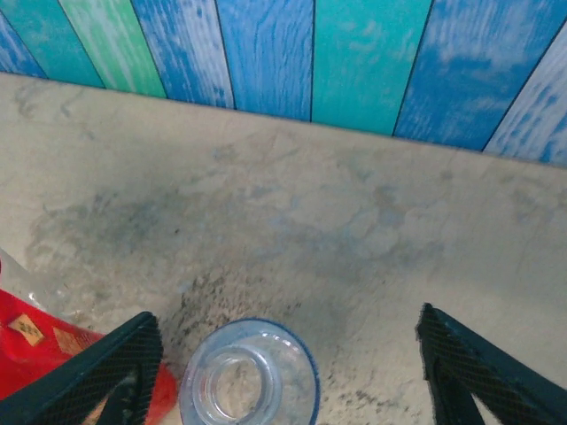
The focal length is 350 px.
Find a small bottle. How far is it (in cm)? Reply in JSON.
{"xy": [231, 393], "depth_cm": 25.6}
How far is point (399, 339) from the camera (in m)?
0.268
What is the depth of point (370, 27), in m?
0.301
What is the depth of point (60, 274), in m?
0.313
